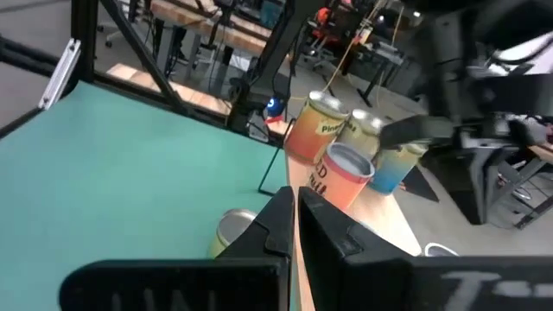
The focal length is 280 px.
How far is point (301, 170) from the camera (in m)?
0.43
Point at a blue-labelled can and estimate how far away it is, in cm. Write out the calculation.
Location: (394, 161)
Edges: (378, 151), (406, 174)
Apparent size = √((406 - 378)² + (174 - 151)²) = 36 px
True size ≈ 5.7 cm
Depth = focal length × true size / apparent size = 280 × 5.7 / 36 = 44.3 cm
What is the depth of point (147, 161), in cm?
52.6
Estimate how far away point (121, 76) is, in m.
0.71
